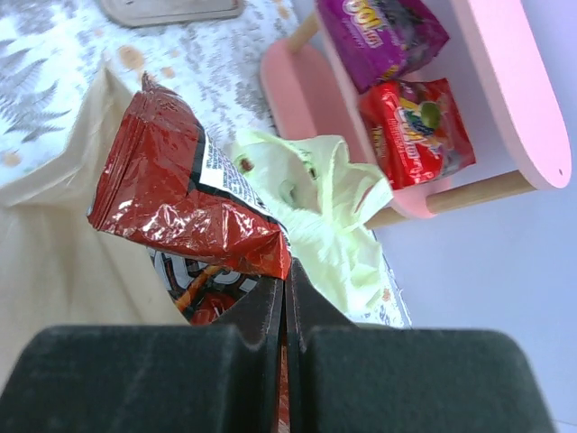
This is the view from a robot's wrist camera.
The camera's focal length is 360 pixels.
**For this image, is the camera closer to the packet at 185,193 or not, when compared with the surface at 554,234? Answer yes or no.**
Yes.

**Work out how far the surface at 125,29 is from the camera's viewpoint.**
0.525 meters.

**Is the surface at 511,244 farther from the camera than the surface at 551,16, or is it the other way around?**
The surface at 511,244.

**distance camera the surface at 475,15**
0.347 meters.

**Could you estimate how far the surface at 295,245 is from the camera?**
0.439 meters.

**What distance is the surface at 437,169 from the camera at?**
0.441 meters.

